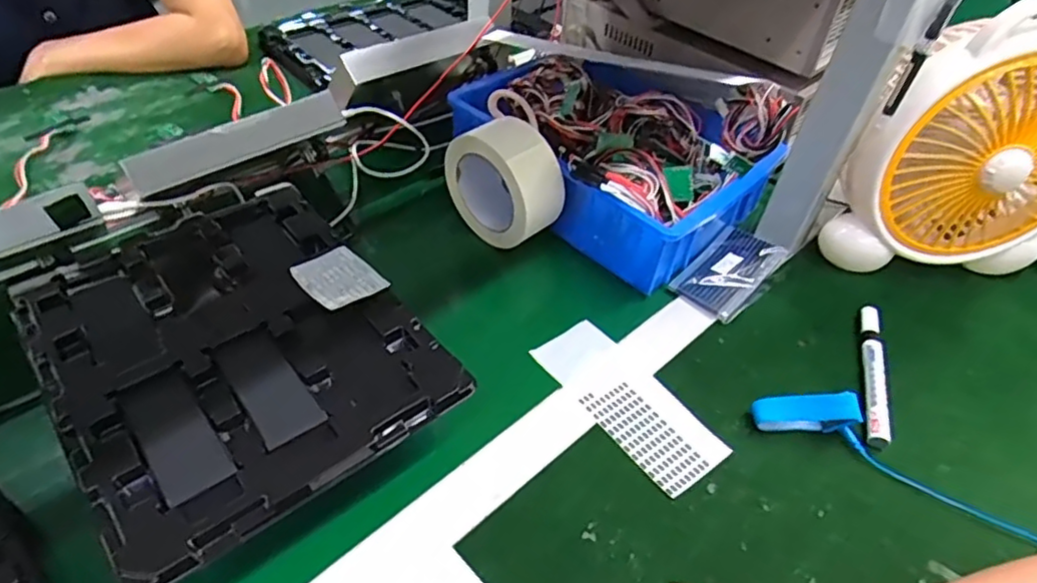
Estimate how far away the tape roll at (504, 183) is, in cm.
58.4
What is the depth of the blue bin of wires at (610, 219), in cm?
64.1
